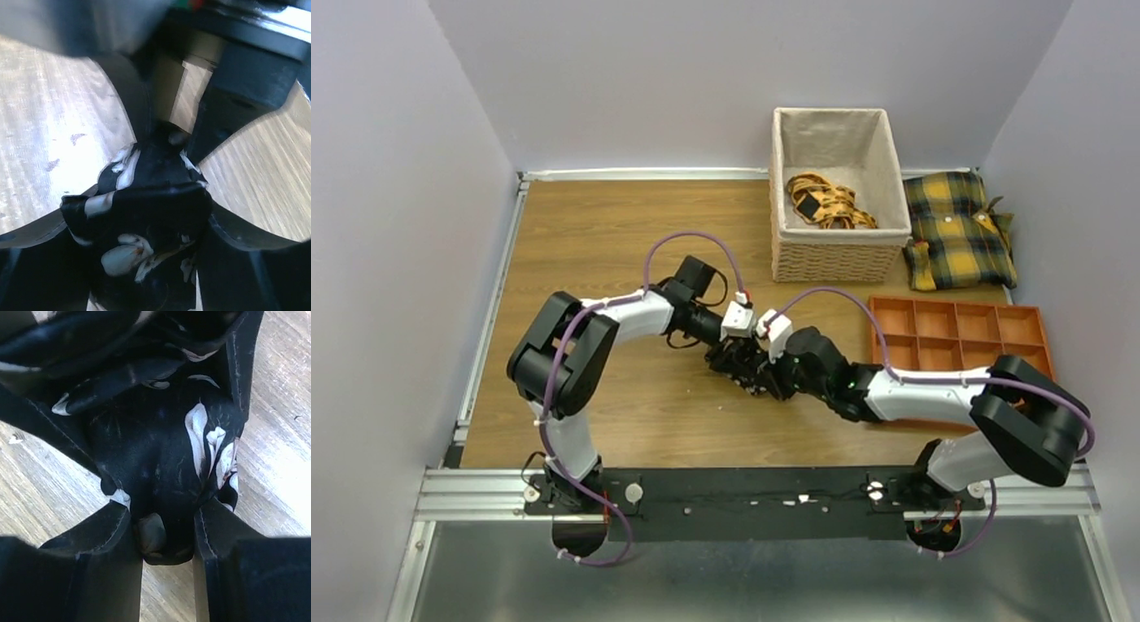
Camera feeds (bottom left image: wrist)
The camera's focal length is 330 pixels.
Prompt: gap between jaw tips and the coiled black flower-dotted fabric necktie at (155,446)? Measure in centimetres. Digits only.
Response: 6.1

